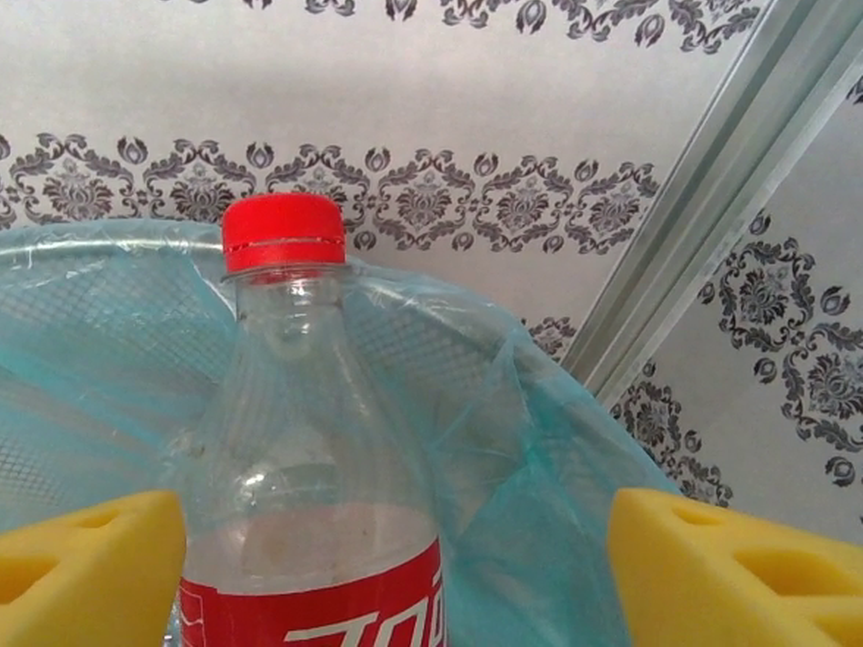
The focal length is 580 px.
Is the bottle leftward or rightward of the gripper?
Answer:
left
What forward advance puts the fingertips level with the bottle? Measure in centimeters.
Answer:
1.7 cm
